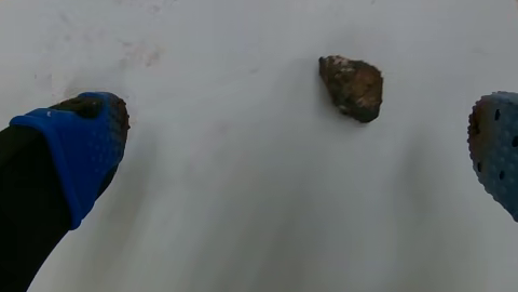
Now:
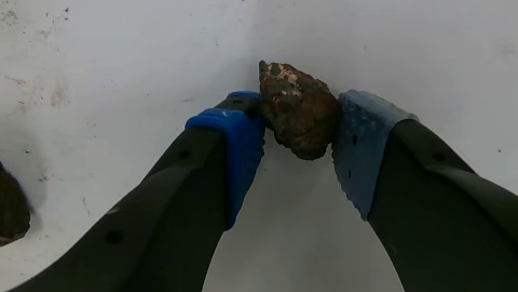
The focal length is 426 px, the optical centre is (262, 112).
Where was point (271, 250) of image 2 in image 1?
[300, 204]
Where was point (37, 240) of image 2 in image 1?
hidden
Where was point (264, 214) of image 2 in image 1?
[299, 171]
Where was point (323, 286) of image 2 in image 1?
[337, 240]
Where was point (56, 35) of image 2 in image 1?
[165, 10]
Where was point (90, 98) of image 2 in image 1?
[179, 62]
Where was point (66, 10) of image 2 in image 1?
out of view
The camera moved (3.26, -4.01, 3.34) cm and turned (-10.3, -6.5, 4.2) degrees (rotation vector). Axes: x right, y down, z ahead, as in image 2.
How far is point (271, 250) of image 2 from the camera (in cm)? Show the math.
In image 1: (300, 204)
Lens distortion: small
Without the rotation = (300, 204) rotated by (10.3, 6.5, -4.2) degrees = (352, 122)
Shift in y = 122 - 250 = -128 px
Pixels from centre = 122 - 112 = 10 px
Depth = (focal length * move down - pixels from centre * move ahead) / shift = (426 * (-4.01) - 10 * 3.34) / (-128) = (-1708.26 - 33.4) / (-128) = -1741.66 / (-128) = 13.6 cm
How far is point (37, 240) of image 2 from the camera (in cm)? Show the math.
In image 1: hidden, so can't triangulate
Depth by eye: about 13.7 cm
